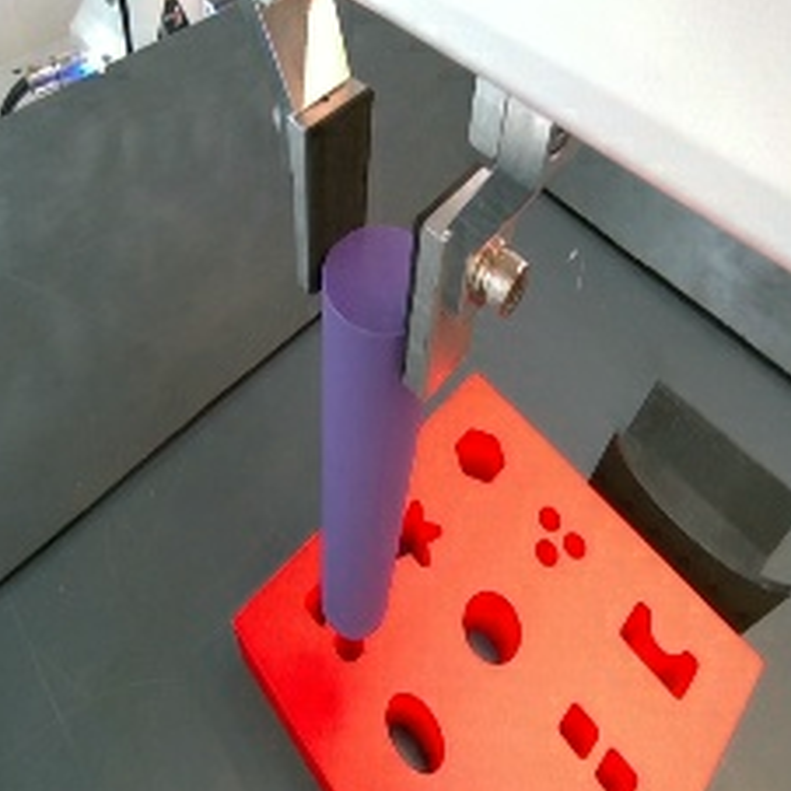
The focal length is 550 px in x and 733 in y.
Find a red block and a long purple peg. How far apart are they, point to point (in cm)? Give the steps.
Red block: at (313, 677), depth ≈ 31.4 cm
Long purple peg: at (355, 460), depth ≈ 18.0 cm
Gap in the image plane ≈ 10.3 cm
Depth gap = 31.4 − 18.0 = 13.4 cm
Straight-line distance = √(gap in the image plane² + depth gap²) = √(10.3² + 13.4²) = 16.9 cm
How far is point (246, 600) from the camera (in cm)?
38.6
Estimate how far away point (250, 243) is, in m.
0.464
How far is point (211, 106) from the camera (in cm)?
44.0
